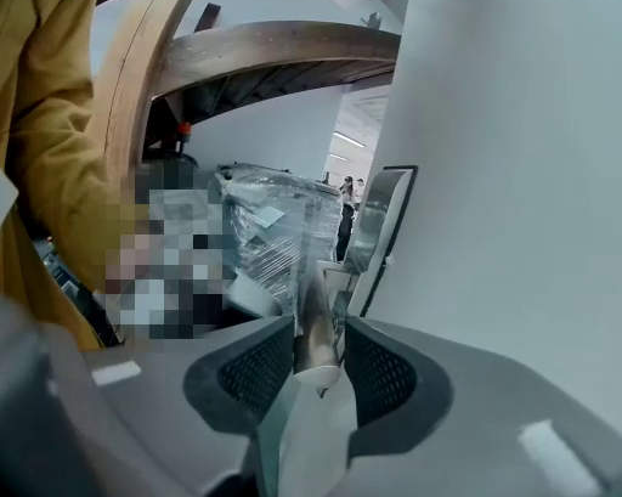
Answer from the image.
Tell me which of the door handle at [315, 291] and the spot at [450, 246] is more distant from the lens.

The door handle at [315, 291] is further away.

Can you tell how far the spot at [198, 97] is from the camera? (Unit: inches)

31 in, roughly.

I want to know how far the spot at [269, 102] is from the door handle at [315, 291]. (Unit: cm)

They're about 203 cm apart.

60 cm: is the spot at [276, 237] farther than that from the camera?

yes

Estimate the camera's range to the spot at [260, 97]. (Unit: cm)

The depth is 135 cm.

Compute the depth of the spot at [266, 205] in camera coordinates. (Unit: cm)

Roughly 78 cm.

